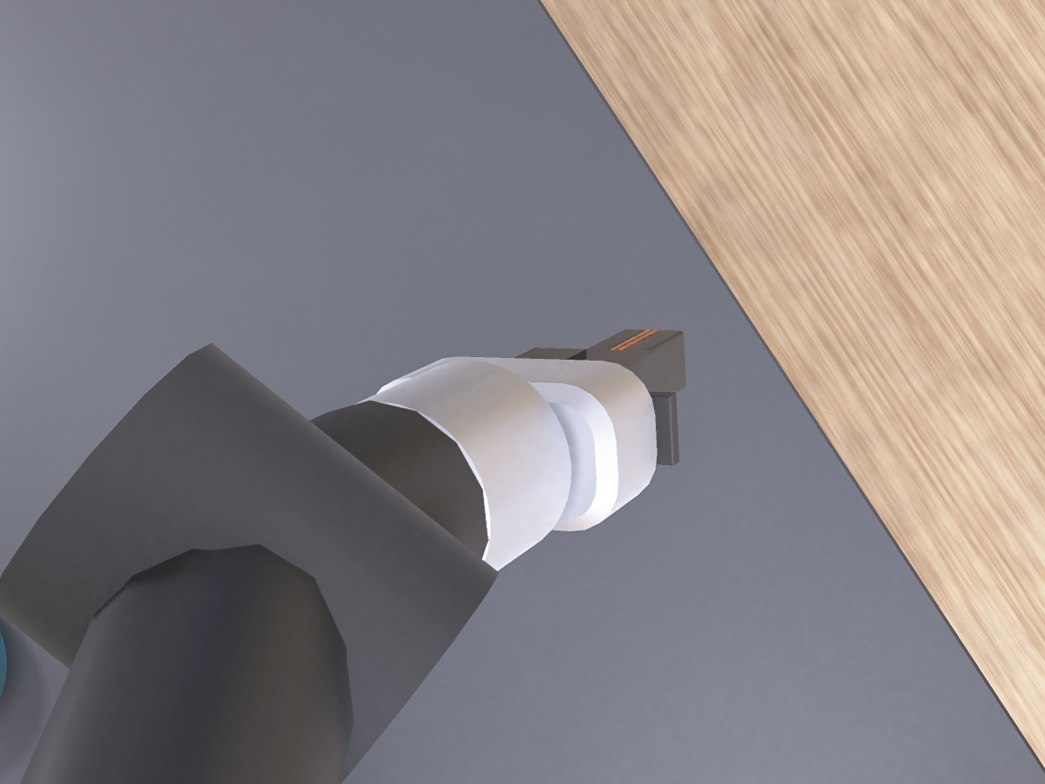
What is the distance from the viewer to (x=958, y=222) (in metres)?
1.959

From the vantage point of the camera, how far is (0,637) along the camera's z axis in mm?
1018

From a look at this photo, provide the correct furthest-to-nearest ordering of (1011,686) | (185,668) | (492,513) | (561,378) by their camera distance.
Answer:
(1011,686) → (561,378) → (492,513) → (185,668)

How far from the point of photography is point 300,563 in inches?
17.37

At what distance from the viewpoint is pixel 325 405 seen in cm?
102.2

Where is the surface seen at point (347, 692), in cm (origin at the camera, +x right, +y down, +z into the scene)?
(-4.0, 6.8, 43.4)

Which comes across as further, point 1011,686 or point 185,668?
point 1011,686

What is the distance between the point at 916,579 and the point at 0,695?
0.491 meters

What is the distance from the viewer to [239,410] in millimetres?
456

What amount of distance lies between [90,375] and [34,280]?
5.9cm

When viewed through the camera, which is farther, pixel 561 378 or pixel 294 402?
pixel 294 402

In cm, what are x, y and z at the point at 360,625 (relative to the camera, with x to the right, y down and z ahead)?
(-3.7, 5.3, 44.0)

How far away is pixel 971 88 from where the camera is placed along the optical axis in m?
1.959

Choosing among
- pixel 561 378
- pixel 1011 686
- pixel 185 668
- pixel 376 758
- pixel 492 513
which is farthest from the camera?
pixel 1011 686

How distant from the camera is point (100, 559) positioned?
1.433 feet

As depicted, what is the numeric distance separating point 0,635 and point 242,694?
0.663m

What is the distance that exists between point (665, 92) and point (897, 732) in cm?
105.8

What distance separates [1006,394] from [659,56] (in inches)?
19.46

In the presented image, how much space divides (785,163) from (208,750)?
1643 millimetres

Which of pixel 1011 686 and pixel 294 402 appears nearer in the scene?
pixel 294 402

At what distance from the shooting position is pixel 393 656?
1.442 feet

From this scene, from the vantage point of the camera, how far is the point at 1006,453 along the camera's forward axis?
6.427 feet

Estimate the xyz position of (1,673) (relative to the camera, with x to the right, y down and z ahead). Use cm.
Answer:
(-27.5, 14.9, 101.2)
